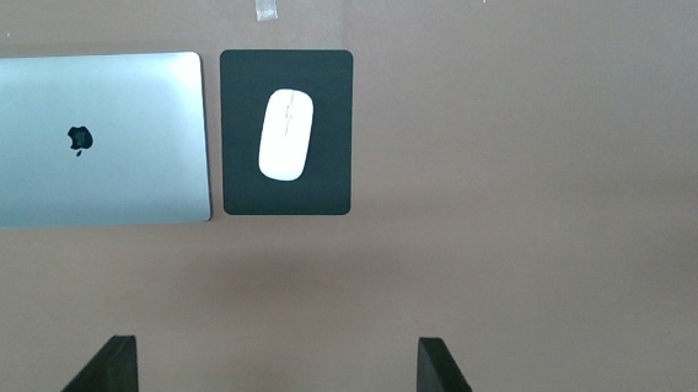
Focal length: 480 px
Query: wrist cam: the white mouse at pixel (289, 107) above or below the jaws' center line, how far
In mm, please. Reply in plain English.
Result: The gripper's vertical error to the white mouse at pixel (289, 107), expressed in its own frame, is 100mm up.
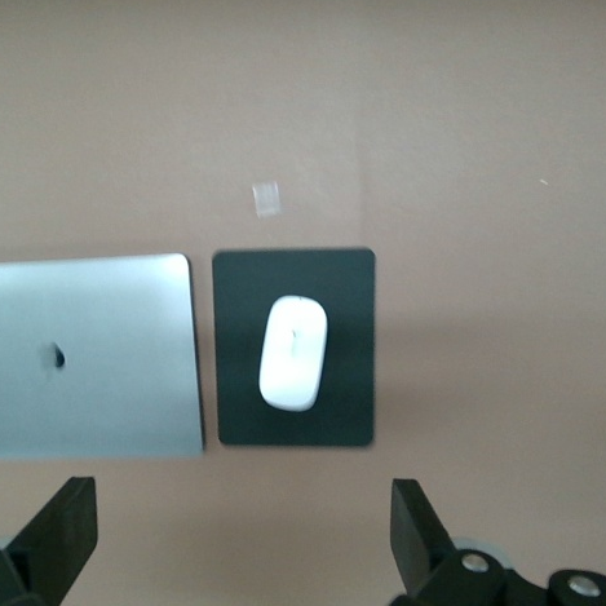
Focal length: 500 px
Query: wrist cam: the white mouse at pixel (296, 322) above or below the jaws' center line, how far
In mm, please. Reply in plain English.
Result: The gripper's vertical error to the white mouse at pixel (296, 322), expressed in its own frame, is 12mm up.
